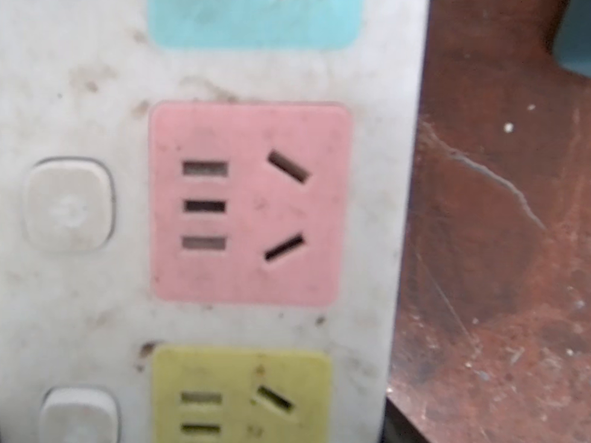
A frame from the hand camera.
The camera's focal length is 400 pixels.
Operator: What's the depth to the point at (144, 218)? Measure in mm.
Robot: about 70 millimetres
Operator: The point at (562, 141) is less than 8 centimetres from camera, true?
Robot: no
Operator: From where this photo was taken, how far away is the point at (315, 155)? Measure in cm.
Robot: about 7.4 centimetres
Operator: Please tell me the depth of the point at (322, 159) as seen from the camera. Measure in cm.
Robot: about 7.4 centimetres
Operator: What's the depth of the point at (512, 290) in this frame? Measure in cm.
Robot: about 12.5 centimetres
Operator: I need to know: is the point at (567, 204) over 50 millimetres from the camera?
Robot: yes
